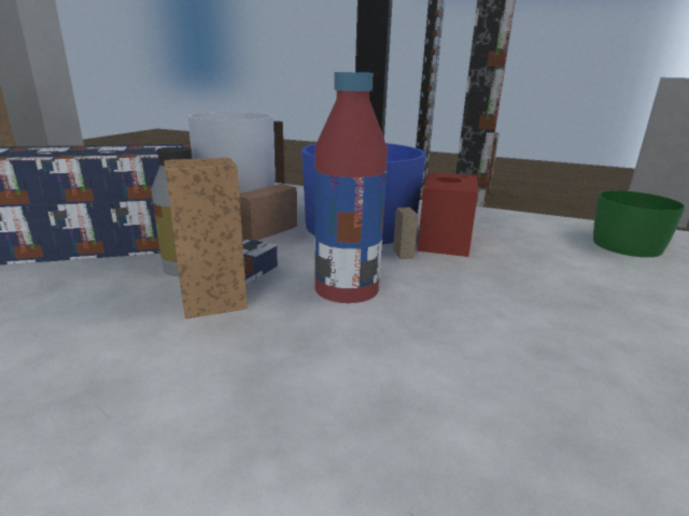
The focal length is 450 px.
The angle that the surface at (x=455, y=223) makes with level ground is 90°.
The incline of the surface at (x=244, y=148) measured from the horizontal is 90°.
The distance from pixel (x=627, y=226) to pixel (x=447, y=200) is 21.0 cm.
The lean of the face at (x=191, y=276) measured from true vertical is 0°.
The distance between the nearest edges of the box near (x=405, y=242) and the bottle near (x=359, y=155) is 6.3 cm.
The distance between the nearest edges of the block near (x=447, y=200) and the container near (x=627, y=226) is 14.5 cm.
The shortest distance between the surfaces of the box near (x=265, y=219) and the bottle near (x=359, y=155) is 12.8 cm.
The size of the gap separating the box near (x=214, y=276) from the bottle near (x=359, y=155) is 6.5 cm.
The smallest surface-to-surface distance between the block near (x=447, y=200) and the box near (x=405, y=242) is 1.1 cm.
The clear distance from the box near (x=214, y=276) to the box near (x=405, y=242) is 17.8 cm.
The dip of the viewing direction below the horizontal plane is 23°.
